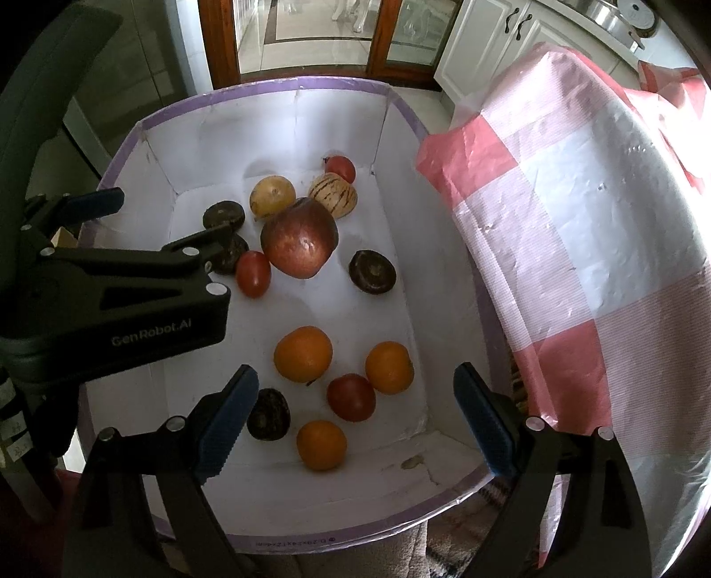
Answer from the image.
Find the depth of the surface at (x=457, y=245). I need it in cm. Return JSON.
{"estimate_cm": 16.2}
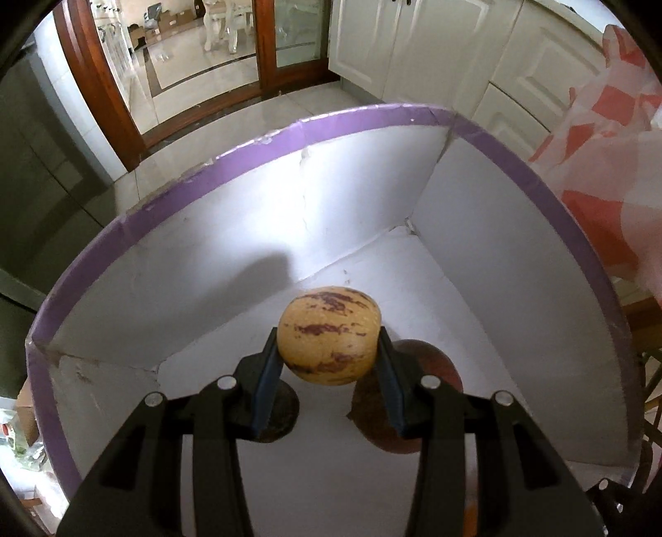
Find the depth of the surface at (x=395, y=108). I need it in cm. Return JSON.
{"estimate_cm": 9.6}
